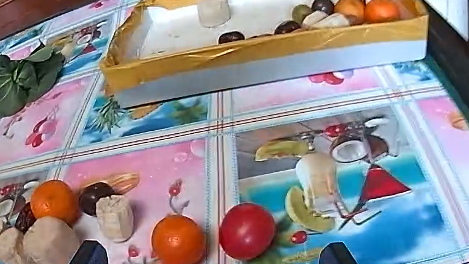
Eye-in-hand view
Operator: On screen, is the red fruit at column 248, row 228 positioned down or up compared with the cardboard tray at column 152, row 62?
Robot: Down
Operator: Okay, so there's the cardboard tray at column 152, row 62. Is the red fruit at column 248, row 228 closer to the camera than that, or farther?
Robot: Closer
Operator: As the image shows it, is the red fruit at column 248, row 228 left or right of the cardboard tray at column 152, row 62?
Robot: Right
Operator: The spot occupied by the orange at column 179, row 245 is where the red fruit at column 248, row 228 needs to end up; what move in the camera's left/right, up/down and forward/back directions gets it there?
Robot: Left 37mm; down 10mm; forward 4mm
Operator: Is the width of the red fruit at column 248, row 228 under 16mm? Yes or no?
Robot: No
